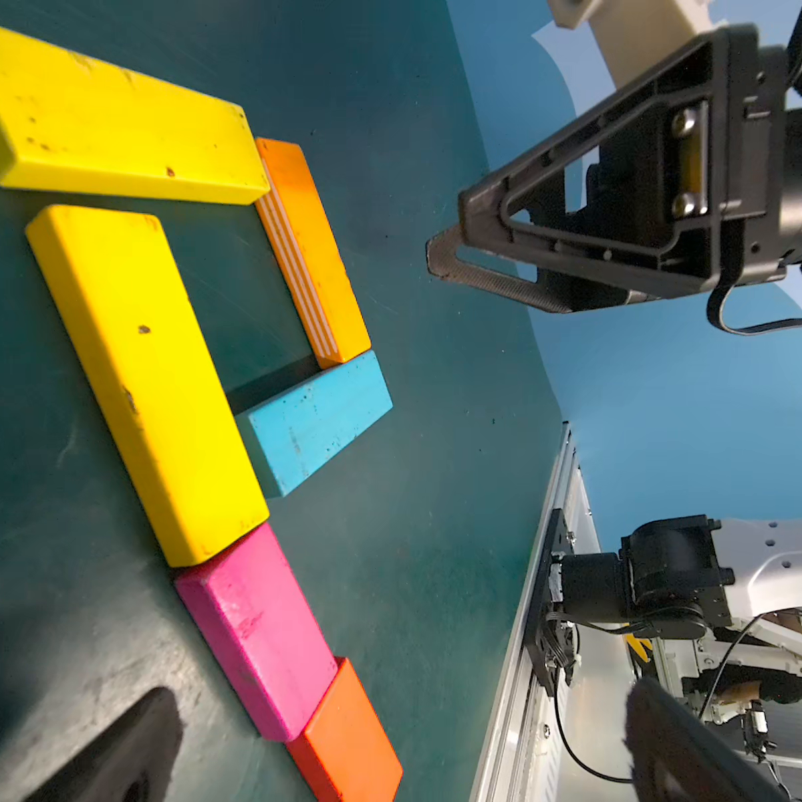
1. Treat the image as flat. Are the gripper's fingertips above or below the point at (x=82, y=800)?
Above
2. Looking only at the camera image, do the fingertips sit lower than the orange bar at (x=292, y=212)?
Yes
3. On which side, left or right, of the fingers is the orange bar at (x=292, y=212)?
Left
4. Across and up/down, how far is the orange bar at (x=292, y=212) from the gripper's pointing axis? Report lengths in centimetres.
4.4cm to the left, then 7.8cm up
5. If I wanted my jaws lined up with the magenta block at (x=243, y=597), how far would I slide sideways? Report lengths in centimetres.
4.7cm to the left
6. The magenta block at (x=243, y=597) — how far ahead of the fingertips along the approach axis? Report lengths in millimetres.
About 34mm
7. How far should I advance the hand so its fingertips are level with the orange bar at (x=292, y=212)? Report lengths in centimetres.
About 13.1cm
